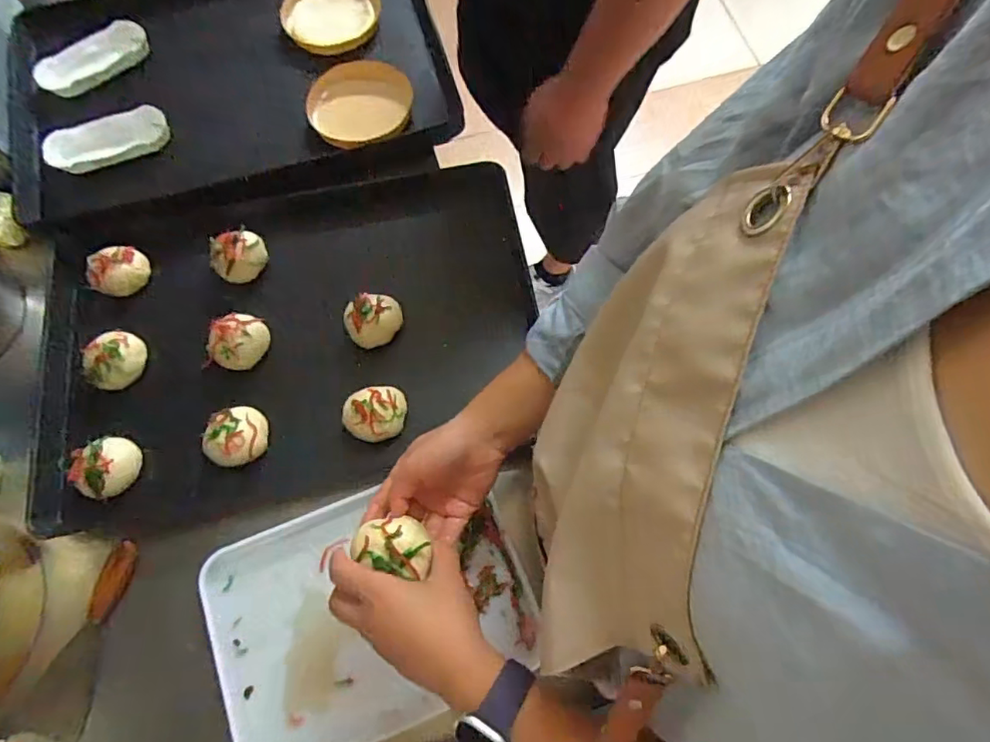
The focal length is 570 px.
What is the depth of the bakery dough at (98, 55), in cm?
82.7
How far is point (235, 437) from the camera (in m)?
0.625
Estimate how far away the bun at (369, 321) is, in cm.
68.8
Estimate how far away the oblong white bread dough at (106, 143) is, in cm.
77.3
